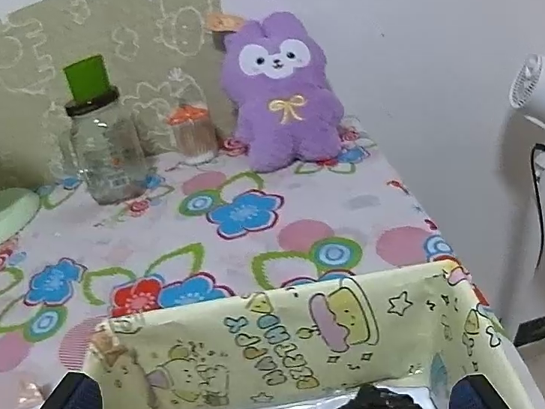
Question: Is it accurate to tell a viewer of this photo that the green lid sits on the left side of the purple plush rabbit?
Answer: yes

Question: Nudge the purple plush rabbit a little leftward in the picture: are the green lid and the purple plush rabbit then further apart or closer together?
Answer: closer together

